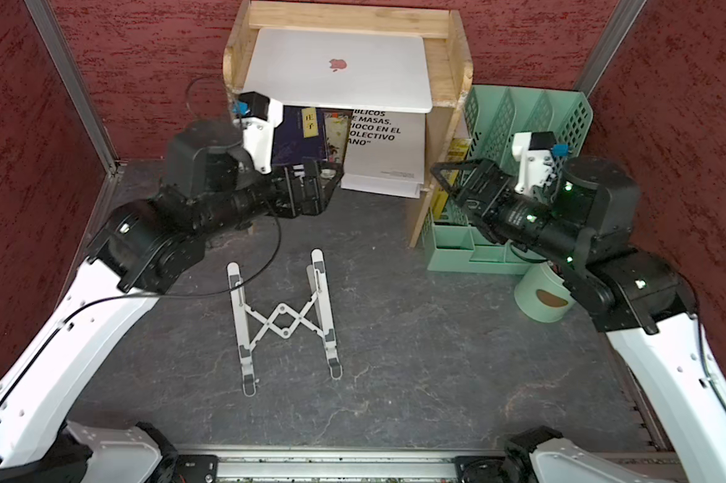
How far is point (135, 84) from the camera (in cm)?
108.4
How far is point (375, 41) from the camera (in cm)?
82.5
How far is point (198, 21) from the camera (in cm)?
95.4
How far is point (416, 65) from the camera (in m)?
0.77
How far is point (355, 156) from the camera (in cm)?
89.5
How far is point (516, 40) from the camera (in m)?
0.99
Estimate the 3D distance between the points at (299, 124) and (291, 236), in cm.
27.8
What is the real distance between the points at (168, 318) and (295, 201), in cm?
57.6
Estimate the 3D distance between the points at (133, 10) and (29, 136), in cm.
33.6
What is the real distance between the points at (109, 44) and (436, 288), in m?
0.91
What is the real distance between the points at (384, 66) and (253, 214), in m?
0.41
